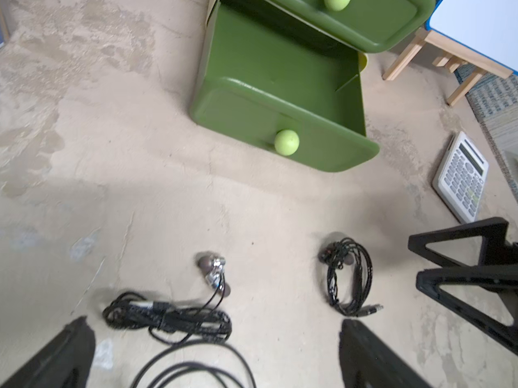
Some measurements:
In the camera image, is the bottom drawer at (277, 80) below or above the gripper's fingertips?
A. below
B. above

B.

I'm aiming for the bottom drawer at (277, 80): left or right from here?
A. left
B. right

B.

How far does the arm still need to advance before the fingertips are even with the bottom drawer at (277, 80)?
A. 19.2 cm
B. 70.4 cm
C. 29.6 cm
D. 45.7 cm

C.

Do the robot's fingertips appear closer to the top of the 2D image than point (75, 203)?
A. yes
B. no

B.

